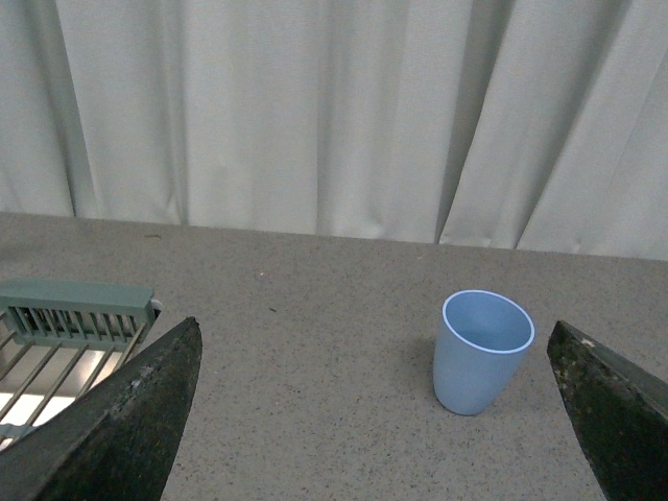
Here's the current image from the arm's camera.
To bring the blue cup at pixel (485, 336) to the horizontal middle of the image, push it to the left.
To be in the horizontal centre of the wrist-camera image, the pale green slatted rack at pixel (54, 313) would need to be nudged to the right.
